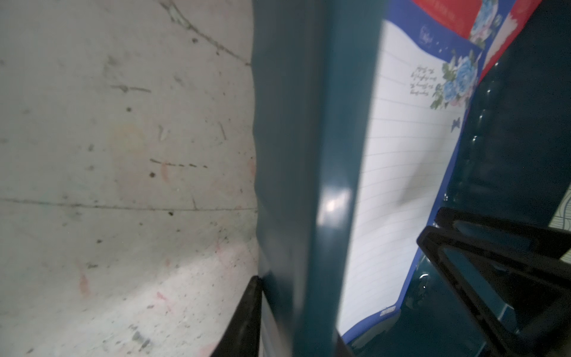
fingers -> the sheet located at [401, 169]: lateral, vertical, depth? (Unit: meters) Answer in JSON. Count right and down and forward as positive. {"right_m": 0.074, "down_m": -0.034, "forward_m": 0.050}
